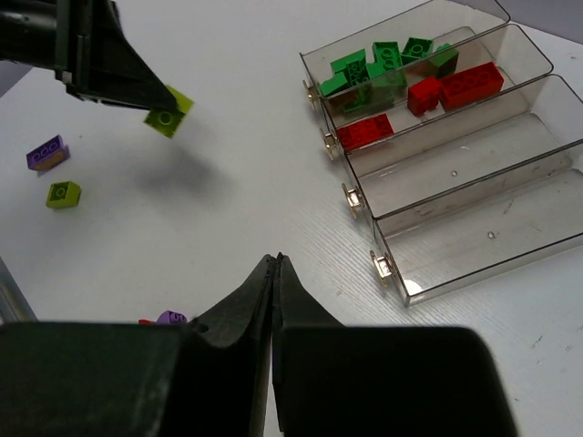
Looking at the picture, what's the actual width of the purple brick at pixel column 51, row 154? 4.0 centimetres
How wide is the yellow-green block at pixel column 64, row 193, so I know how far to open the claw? 4.4 centimetres
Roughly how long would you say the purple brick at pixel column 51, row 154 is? 6.6 centimetres
